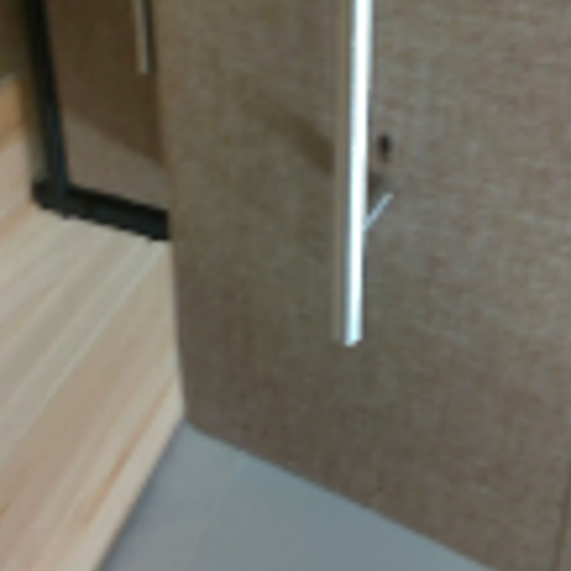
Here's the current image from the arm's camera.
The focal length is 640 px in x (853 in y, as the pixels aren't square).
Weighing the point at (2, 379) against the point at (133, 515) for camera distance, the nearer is the point at (2, 379).
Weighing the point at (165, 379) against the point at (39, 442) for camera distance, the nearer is the point at (39, 442).
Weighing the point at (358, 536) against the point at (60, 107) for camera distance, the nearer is the point at (60, 107).
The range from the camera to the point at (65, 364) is 625mm.
